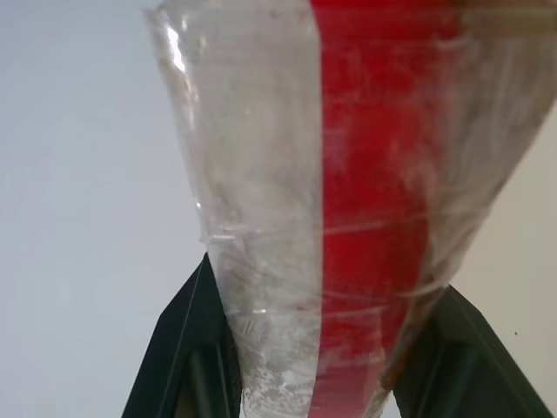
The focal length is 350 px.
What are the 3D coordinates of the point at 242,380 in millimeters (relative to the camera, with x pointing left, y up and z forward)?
(8, -37, 74)

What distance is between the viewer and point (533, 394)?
0.202 feet

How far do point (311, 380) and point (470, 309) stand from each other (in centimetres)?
3.9

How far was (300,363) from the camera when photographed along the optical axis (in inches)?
2.61

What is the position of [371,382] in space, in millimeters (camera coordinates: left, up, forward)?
(-19, -35, 69)

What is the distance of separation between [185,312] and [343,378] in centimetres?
3.4

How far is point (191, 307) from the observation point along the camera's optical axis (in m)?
0.068

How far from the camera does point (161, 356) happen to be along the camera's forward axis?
61mm

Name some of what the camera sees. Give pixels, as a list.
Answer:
- bottle (347, 175)

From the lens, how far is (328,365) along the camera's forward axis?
0.215 feet

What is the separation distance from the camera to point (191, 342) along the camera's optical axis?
2.45 inches

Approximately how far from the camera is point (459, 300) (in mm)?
74

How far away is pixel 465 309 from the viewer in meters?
0.073
